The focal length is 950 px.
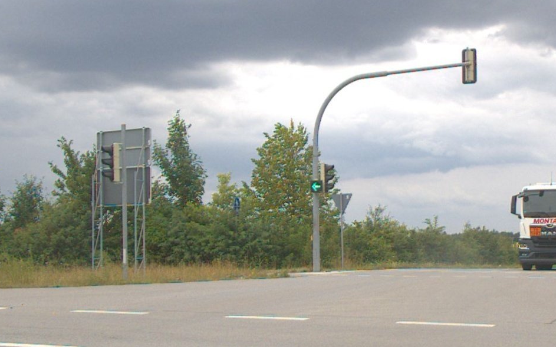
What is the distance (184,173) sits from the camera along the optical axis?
118 feet

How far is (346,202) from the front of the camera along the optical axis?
3421 centimetres

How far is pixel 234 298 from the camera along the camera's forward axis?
1821 cm

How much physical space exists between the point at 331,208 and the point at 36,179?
37.6 ft

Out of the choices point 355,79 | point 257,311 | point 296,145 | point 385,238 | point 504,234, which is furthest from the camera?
point 504,234

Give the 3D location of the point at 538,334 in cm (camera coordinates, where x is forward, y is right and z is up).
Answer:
(1198, 335, -197)

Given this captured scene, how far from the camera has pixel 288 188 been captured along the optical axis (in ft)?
119

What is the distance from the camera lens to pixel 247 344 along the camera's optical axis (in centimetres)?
1171

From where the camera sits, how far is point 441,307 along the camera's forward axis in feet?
51.7

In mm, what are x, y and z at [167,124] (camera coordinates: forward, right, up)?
(36713, -4199, 1755)

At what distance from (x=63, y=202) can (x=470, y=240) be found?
105 ft

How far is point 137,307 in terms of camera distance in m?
17.1

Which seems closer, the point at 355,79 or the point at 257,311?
the point at 257,311

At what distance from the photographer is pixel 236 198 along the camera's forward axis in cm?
3425

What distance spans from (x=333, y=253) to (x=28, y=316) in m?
20.6

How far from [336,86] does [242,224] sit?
6.25 m

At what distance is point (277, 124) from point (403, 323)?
80.5 ft

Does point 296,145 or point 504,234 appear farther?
point 504,234

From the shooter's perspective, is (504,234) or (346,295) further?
(504,234)

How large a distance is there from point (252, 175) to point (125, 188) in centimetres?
1342

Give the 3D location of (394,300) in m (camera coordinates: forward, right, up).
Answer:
(17.45, 2.14, -2.24)

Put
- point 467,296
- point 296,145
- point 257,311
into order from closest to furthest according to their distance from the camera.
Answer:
point 257,311 < point 467,296 < point 296,145

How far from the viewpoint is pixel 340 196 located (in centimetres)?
3428
